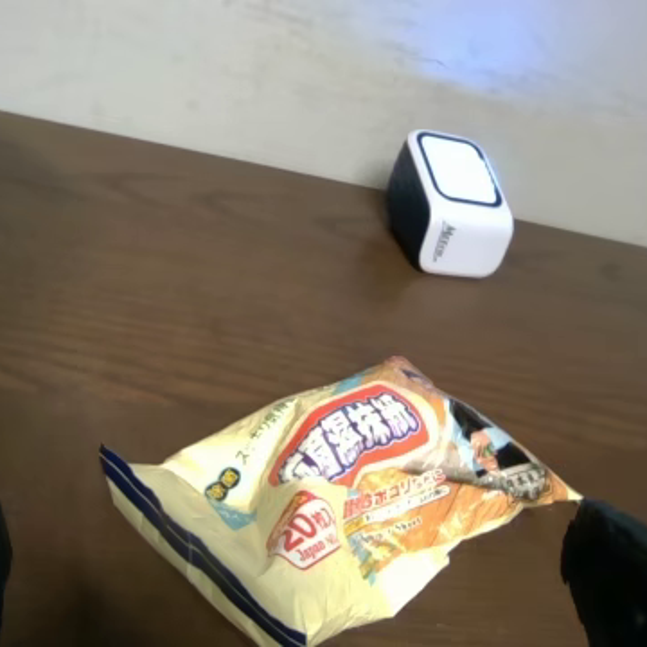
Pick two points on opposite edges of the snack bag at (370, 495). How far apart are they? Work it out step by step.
Real size: about 17.6 cm
Opposite edges: (167, 558), (524, 448)
Size in the image = sqrt((524 - 167)^2 + (558 - 448)^2) = 374 px
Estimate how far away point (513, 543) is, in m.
0.311
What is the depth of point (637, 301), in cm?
59.7
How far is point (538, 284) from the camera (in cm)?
56.4
